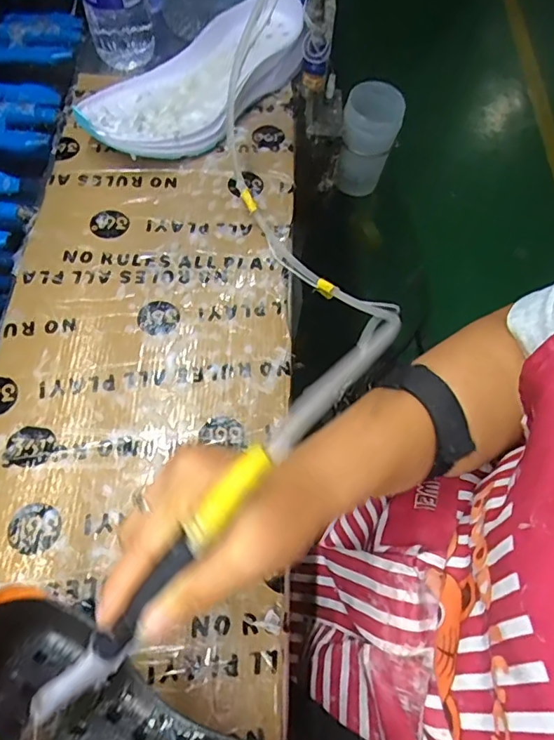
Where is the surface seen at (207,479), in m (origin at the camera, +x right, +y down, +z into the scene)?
(-0.030, 0.048, 0.222)

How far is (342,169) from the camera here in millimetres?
715

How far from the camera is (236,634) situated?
1.067 ft

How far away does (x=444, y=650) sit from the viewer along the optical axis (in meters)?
0.277

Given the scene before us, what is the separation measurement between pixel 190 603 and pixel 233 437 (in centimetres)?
17.6

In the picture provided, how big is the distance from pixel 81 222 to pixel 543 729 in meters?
0.479

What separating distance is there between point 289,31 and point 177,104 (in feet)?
0.488

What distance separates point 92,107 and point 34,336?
0.768 feet

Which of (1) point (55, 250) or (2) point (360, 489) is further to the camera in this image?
(1) point (55, 250)

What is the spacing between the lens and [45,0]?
73.2 cm

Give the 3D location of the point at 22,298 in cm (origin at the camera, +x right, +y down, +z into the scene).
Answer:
(-21.1, -5.9, 42.9)

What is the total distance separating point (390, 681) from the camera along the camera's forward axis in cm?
31.8

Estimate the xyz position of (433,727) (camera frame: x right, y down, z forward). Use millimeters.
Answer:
(91, 209, 294)

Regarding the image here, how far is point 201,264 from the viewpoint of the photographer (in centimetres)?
45.5

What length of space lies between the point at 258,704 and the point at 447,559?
0.146 metres

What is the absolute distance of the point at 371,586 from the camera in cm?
35.4

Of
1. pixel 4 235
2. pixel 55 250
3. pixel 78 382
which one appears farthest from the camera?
pixel 4 235

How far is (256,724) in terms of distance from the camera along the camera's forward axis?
304mm

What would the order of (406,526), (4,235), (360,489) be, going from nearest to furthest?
1. (360,489)
2. (406,526)
3. (4,235)

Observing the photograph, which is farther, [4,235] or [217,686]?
[4,235]

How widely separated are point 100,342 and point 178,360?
0.215 ft

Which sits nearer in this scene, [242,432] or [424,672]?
[424,672]

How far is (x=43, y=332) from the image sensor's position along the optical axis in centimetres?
41.8
